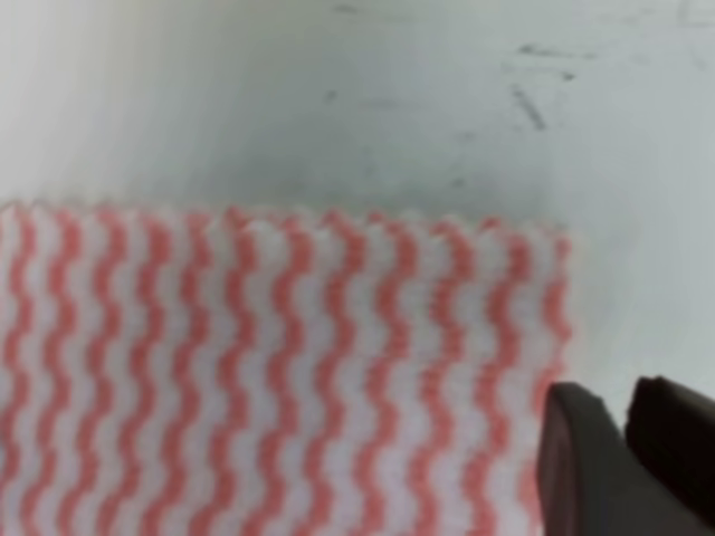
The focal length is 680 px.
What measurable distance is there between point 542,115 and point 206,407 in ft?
0.400

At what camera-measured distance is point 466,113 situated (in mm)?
187

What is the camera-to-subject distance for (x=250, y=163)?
201 millimetres

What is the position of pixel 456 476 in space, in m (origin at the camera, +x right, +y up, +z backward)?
(0.029, -0.049, -0.178)

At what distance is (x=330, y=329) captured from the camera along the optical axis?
185mm

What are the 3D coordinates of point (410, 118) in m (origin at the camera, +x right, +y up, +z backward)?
(0.018, 0.047, -0.191)

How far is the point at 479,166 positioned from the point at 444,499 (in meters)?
0.090

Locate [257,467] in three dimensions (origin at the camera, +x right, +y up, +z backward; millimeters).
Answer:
(-24, -50, -188)

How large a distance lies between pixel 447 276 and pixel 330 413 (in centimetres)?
4.9

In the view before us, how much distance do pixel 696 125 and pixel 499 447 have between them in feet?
0.316

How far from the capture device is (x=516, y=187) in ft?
0.603

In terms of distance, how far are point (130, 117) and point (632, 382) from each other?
6.42 inches

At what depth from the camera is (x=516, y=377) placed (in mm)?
175

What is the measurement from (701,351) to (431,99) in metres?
0.096

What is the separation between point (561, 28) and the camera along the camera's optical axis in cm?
18.2

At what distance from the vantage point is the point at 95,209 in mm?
209

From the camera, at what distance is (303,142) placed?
0.197 meters

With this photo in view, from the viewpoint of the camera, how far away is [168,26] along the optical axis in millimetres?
207
